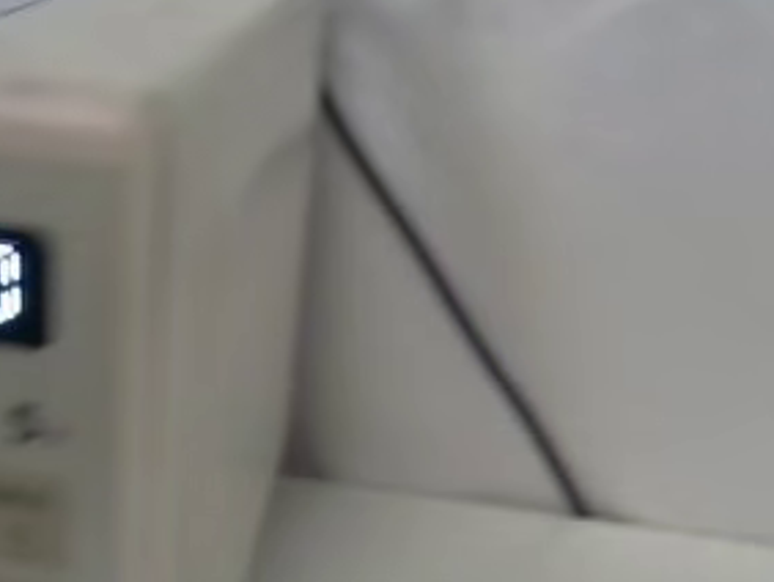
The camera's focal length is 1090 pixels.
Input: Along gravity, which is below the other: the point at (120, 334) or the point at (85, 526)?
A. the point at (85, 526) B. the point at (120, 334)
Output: A. the point at (85, 526)
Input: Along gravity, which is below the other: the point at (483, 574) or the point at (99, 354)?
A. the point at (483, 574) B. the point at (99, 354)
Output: A. the point at (483, 574)
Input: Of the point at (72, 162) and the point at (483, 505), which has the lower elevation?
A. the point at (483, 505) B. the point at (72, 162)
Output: A. the point at (483, 505)
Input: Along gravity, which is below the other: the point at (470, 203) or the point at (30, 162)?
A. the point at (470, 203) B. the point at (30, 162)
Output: A. the point at (470, 203)
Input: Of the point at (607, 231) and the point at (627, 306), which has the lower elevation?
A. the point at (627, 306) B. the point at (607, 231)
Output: A. the point at (627, 306)
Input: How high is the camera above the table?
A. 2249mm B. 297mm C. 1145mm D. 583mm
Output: B. 297mm
